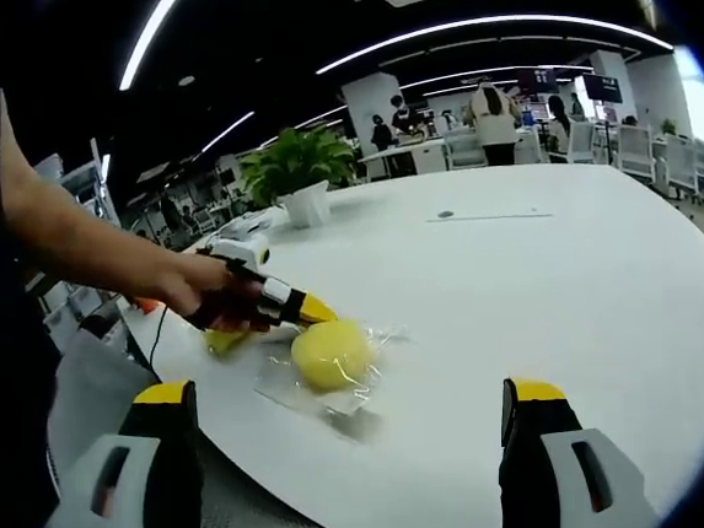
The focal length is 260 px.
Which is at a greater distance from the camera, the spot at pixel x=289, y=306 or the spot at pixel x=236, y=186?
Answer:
spot at pixel x=236, y=186
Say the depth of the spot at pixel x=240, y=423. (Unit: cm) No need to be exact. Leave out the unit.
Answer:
22
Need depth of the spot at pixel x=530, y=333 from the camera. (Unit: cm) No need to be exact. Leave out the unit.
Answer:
21
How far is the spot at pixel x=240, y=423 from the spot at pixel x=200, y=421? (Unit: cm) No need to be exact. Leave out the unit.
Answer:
7
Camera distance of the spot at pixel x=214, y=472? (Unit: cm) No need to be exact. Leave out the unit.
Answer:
17
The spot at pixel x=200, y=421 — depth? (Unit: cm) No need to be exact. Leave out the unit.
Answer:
23
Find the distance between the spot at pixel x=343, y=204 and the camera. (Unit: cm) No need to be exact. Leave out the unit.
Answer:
100
